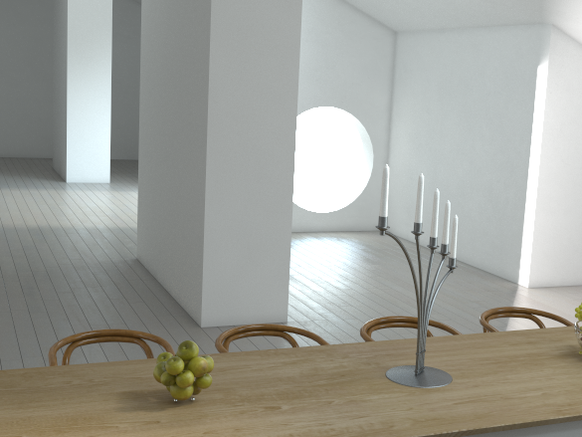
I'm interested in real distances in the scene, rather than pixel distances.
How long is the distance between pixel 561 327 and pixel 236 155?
10.6ft

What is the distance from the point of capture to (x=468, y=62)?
32.0 feet

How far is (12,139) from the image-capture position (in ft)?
61.4

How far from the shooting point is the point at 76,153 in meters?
15.2

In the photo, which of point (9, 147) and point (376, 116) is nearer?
point (376, 116)

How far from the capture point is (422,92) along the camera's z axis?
10.8 metres

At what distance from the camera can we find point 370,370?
11.5 feet

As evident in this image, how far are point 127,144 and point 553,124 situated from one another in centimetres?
1259

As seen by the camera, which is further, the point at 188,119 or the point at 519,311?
the point at 188,119

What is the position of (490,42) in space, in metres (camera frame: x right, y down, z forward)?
(2.14, -1.89, 9.31)

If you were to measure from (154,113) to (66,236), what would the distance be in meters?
2.63

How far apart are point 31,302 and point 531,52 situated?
521 cm

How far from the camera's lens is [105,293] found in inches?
309

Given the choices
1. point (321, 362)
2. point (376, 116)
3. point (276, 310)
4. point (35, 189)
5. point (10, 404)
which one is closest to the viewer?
point (10, 404)

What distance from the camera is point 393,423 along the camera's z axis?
2.96 m

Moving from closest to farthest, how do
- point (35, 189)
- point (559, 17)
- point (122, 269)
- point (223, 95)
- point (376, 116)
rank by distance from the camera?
1. point (223, 95)
2. point (559, 17)
3. point (122, 269)
4. point (376, 116)
5. point (35, 189)

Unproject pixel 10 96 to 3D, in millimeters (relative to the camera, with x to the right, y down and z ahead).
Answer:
(-5655, -2481, 18562)

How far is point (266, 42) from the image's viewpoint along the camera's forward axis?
670cm

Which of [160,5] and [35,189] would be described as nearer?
[160,5]

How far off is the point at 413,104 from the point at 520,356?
753cm

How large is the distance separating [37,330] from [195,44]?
2.46m

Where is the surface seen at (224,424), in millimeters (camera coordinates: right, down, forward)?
(-216, 674, 2917)

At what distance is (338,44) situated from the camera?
1117 centimetres
